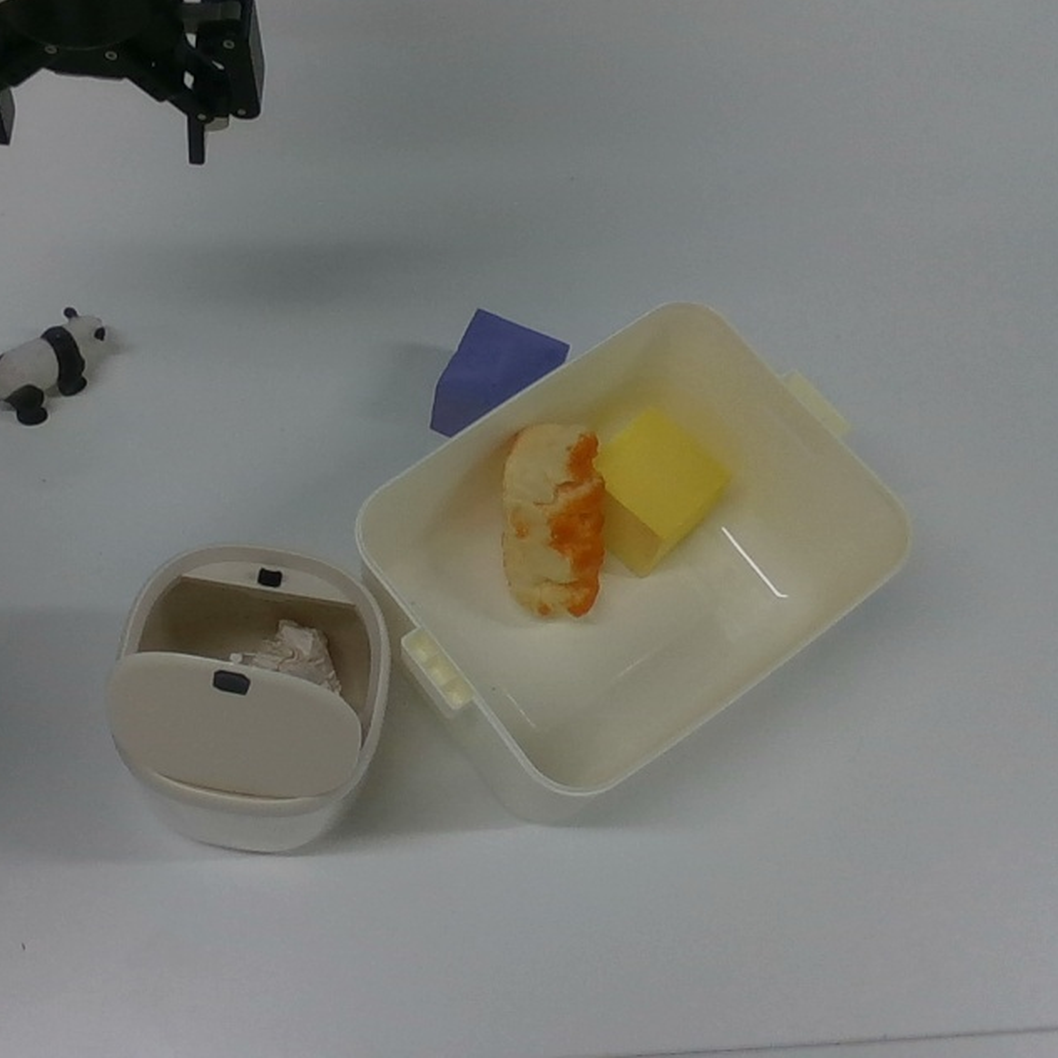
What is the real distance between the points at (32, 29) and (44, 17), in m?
0.011
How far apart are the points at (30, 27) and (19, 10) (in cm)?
0.9
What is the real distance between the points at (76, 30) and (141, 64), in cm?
5.5
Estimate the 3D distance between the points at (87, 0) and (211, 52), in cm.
7.6
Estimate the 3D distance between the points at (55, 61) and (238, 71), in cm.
7.7
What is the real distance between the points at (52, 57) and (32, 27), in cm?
4.3
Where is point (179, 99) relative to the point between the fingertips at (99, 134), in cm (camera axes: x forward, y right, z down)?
-5.3, 4.4, -0.4
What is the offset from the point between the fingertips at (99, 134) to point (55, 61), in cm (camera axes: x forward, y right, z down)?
-8.4, -0.5, -1.3
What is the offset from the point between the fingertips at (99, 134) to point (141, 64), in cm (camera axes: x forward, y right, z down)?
-8.0, 3.0, -1.3
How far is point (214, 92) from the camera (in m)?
0.670
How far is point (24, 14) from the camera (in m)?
0.583
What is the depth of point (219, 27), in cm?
62.4
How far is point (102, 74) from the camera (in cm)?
65.3
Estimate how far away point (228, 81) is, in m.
0.650
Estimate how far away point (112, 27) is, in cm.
58.9
